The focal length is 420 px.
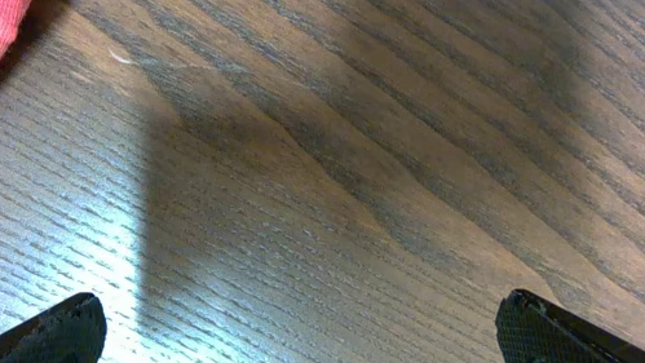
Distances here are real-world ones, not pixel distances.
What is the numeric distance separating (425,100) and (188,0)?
8.0cm

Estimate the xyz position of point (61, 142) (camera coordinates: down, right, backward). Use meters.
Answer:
(-0.011, -0.077, -0.119)

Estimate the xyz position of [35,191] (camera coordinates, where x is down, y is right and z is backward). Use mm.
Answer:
(3, -85, -119)

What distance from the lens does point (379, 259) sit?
0.139m

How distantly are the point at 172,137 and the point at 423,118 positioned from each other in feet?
0.259

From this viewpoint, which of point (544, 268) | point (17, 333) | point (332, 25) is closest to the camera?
point (17, 333)

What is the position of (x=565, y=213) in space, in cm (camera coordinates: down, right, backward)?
(1.1, 8.4, -14.8)

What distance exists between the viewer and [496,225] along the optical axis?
145 mm

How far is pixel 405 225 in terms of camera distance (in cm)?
13.9

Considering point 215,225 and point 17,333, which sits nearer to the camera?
point 17,333

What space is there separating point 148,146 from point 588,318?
0.161 metres

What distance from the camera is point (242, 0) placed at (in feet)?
0.406

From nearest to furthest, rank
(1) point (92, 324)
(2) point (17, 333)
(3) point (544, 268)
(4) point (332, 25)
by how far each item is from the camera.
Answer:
(2) point (17, 333)
(1) point (92, 324)
(4) point (332, 25)
(3) point (544, 268)

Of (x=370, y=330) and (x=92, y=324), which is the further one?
(x=370, y=330)

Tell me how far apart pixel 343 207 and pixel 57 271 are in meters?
0.089

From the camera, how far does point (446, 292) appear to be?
5.68 inches

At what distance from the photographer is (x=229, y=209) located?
0.426ft

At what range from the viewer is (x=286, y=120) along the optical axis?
0.130 meters

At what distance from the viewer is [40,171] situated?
11.9 cm

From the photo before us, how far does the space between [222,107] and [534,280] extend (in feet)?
0.394

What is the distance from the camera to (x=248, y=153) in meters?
0.129

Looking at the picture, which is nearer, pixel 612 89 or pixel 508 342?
pixel 508 342

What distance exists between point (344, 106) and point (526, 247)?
0.079 meters
